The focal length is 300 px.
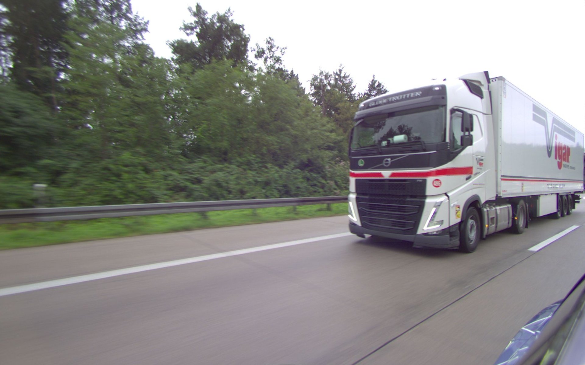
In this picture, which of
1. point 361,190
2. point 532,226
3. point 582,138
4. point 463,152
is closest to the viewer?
point 463,152

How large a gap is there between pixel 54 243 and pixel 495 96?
36.1 feet

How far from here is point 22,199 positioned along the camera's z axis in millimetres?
9678

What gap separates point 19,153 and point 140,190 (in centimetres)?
459

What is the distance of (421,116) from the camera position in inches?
305

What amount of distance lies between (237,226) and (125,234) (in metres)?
3.12

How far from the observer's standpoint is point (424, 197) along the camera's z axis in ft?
19.8

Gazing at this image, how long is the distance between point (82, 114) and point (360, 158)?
1376 centimetres

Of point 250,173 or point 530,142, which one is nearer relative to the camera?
point 530,142

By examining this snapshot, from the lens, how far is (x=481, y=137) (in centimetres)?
677

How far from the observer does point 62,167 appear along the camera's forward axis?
1232 cm

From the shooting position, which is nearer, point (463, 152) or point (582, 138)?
point (463, 152)

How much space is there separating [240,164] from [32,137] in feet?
32.2

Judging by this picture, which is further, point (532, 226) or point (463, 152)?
point (532, 226)

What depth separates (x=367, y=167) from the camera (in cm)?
717

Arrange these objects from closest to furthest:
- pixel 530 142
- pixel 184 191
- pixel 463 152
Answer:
pixel 463 152 → pixel 530 142 → pixel 184 191

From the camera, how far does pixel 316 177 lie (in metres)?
19.0

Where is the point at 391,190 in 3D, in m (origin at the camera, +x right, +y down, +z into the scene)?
(2.25, 0.24, 6.59)

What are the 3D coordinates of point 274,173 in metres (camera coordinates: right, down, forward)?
(-0.81, -0.29, 18.07)

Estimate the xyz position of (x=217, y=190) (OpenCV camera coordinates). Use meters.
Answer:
(-3.20, 0.51, 13.69)

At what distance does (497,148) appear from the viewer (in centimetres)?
755

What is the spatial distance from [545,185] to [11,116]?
18823 mm

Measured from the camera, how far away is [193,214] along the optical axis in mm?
9692
